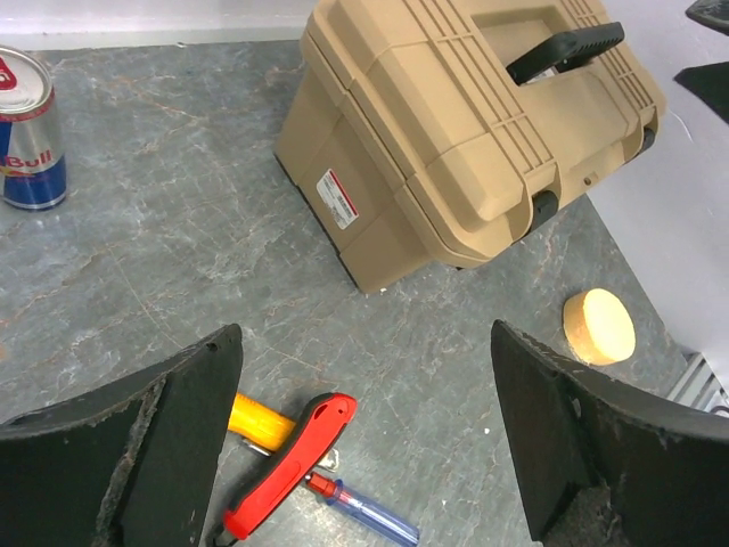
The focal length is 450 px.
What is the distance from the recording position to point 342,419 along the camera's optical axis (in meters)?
0.40

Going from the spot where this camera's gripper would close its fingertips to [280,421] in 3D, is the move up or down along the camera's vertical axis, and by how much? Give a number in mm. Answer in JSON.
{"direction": "down", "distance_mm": 109}

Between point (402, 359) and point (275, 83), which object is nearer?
point (402, 359)

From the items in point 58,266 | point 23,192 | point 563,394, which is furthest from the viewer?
point 58,266

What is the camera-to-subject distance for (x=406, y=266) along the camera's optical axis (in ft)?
1.37

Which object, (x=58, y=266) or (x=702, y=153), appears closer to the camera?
(x=58, y=266)

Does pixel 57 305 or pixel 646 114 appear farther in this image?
pixel 646 114

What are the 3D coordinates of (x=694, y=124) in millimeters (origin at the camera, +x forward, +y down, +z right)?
(684, -232, 500)

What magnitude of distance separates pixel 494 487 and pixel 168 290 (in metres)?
0.40

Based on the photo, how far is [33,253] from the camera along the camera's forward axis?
14.26 inches

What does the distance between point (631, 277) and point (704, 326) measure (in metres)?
0.15

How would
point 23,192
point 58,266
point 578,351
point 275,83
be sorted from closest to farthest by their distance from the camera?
point 23,192 < point 58,266 < point 275,83 < point 578,351

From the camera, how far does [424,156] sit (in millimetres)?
337

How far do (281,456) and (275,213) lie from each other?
24.6 cm

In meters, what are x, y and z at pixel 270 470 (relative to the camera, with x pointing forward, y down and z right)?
(0.365, 0.160, -0.083)

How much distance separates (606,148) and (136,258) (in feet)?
1.62

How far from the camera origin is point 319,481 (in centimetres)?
39.3

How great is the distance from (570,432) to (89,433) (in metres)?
0.09

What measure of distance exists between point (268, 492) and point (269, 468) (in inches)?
0.71

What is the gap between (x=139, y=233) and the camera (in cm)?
40.8

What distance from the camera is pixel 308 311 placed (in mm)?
461

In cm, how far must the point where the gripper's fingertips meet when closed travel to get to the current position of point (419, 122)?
22.6

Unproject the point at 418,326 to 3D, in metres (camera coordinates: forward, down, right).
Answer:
(0.523, 0.060, 0.055)

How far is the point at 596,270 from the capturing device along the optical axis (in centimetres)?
73.4

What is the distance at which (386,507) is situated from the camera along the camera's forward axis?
429 millimetres

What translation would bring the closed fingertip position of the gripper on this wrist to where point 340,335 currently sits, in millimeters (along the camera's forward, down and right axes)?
(320, 44, -31)

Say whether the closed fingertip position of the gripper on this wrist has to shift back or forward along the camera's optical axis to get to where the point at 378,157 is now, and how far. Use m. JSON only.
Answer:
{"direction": "forward", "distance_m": 0.212}
